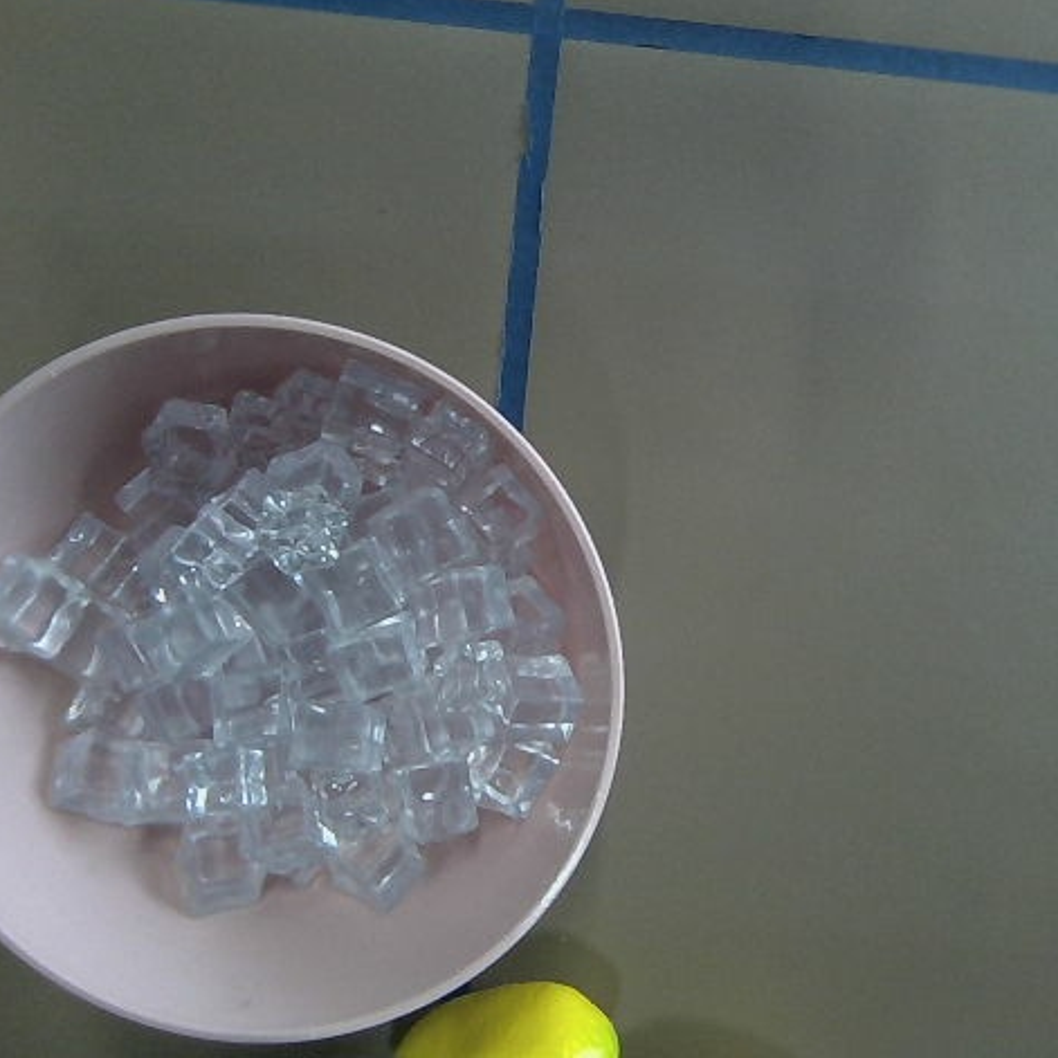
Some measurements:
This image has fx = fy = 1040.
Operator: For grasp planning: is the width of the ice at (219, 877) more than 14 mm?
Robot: Yes.
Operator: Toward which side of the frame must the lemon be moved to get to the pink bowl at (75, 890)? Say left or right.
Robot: Left.
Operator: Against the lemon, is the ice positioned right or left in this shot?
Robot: Left.
